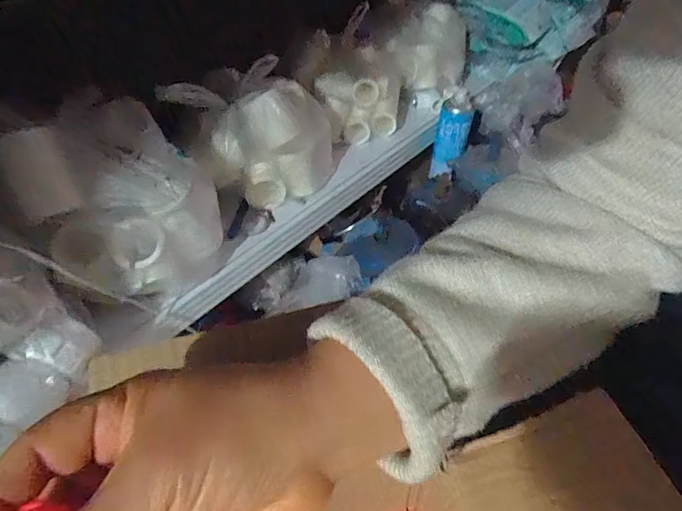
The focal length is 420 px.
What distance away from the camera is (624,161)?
20.4 cm

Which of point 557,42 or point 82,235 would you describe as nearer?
point 82,235

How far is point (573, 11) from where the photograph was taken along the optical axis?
103.4 centimetres

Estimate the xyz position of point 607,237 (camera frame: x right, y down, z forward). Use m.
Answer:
(0.132, -0.009, 0.208)

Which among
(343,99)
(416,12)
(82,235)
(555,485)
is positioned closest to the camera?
(555,485)

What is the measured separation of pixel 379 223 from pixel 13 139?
49.0 cm

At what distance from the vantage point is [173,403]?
0.15 meters

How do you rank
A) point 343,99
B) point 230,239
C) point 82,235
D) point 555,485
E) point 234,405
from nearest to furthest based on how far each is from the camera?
point 234,405 → point 555,485 → point 82,235 → point 230,239 → point 343,99

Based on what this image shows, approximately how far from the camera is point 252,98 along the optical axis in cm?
63.6

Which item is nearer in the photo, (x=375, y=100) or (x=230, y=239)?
(x=230, y=239)

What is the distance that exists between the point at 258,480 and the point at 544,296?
143 millimetres

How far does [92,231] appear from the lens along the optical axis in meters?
0.50

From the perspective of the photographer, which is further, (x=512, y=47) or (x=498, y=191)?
(x=512, y=47)

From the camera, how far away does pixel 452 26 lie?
0.96 meters

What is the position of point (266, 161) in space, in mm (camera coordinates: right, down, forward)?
(-115, -145, 652)

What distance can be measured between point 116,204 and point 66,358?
17.9 cm

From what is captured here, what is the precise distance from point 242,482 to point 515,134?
894 millimetres

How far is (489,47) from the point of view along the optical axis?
3.494 feet

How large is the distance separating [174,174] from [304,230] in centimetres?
24.2

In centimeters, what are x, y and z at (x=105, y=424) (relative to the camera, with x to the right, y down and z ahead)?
(-8.5, 6.1, 15.3)

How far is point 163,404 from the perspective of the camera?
0.15 meters

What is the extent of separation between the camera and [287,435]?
5.75 inches

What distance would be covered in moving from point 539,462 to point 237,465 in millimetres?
148
